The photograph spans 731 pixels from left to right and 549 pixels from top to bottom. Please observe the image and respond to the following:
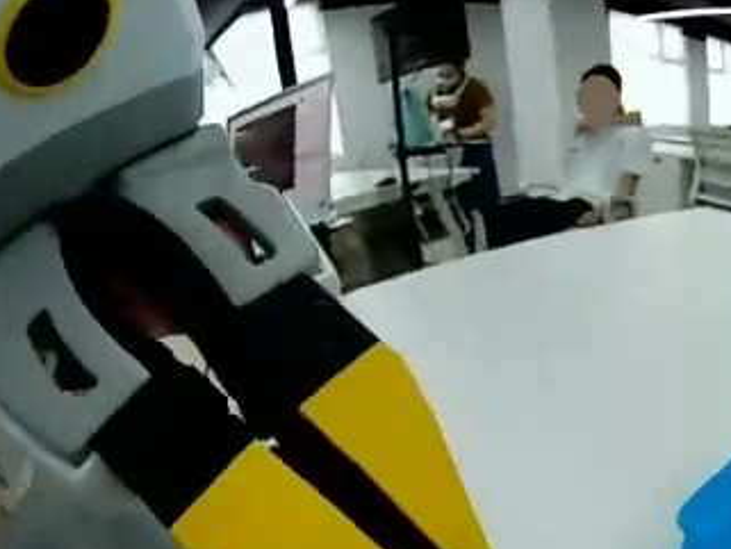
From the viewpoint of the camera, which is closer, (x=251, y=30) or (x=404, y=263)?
(x=404, y=263)

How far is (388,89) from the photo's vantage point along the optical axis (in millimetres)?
4330

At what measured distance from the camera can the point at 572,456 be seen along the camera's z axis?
308 mm

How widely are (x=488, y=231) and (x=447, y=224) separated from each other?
8.33 inches

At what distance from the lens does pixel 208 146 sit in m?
0.110

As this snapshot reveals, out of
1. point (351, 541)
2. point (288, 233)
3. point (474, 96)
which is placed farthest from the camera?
point (474, 96)

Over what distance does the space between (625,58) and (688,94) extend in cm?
106.7

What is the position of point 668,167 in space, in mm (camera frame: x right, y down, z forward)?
(1890, -829, 2697)

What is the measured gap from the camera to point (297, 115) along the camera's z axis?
81.4 centimetres

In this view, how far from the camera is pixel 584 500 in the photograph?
0.874ft

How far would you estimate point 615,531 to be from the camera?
0.233 m

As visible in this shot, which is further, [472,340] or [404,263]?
[404,263]

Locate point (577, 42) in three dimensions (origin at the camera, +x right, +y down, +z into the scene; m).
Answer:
(1.508, -2.018, 3.384)

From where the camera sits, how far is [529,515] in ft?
0.877

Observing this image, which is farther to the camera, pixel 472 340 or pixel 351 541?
pixel 472 340

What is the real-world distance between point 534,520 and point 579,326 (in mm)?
296

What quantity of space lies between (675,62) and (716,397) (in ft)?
19.483

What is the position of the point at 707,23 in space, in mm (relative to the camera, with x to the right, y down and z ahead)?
(3651, -3464, 4286)

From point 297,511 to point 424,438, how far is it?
28 millimetres

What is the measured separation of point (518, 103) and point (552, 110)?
1.368 feet

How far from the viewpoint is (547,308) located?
1.864 ft

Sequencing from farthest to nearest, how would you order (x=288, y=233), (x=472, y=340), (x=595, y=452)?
(x=472, y=340)
(x=595, y=452)
(x=288, y=233)

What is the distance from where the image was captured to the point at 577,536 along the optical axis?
23.9 cm
